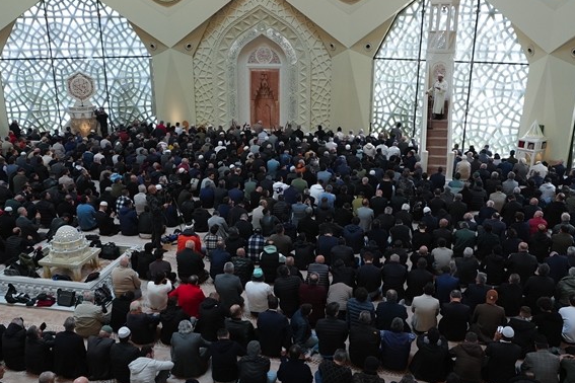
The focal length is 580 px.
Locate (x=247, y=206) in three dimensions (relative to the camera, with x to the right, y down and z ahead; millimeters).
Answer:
(-679, 265, 9824)

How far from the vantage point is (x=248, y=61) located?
1875 cm

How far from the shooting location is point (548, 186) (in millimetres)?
10100

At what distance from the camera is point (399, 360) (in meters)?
5.69

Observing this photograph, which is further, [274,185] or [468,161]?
[468,161]

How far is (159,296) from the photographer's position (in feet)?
21.7

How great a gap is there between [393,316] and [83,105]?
14.2 metres

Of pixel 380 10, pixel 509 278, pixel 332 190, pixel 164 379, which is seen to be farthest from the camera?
pixel 380 10

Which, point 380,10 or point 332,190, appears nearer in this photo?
point 332,190

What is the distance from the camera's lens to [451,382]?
4.90 m

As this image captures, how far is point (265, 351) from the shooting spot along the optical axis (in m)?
6.04

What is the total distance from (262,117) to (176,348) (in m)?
14.1

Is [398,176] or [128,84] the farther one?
[128,84]

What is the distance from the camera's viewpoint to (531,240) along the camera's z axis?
26.6ft

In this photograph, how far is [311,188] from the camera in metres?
10.1

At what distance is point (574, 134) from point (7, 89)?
51.6 feet

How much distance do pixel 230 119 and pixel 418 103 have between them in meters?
6.02

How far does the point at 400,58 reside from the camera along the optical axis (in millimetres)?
16747

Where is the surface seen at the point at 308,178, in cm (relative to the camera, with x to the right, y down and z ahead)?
(41, -23, 1111)

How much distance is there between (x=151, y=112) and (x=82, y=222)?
972 cm

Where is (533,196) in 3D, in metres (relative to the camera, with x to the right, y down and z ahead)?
(4.21, 0.09, 9.90)

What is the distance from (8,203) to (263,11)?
426 inches

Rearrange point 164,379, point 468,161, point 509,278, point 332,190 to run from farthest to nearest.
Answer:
point 468,161 > point 332,190 > point 509,278 > point 164,379
